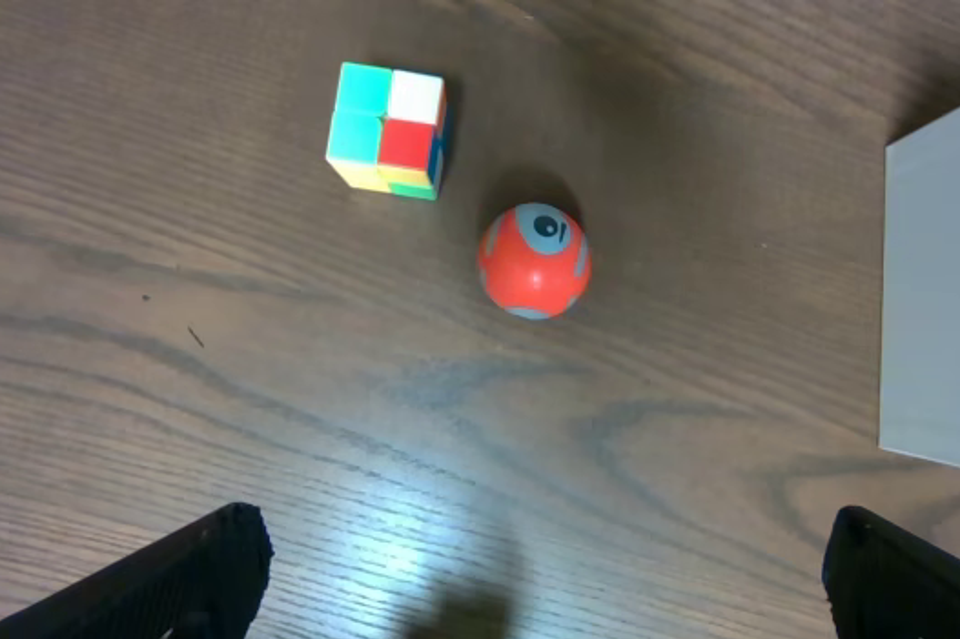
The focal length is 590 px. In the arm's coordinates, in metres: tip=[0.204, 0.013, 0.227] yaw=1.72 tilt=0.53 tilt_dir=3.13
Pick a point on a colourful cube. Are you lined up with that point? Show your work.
Colourful cube: at (390, 121)
Where the gripper would land: (494, 418)
Error right in the picture ≈ -0.054 m
Error up in the picture ≈ 0.147 m
Picture right, in the arm's axes = (cos(yaw), sin(yaw)) = (cos(1.72), sin(1.72)) = (-0.149, 0.989)
Picture up, in the arm's axes = (-sin(yaw), cos(yaw)) = (-0.989, -0.149)
Move = error right × picture right + error up × picture up = -0.054 × (-0.149, 0.989) + 0.147 × (-0.989, -0.149) = (-0.137, -0.075) m
Target = tip + move = (0.204, 0.013) + (-0.137, -0.075) = (0.067, -0.062) m
Length of the move = √((-0.137)² + (-0.075)²) = 0.156 m
Lined up (within 0.02 m)? 0.156 ≥ 0.02, so no
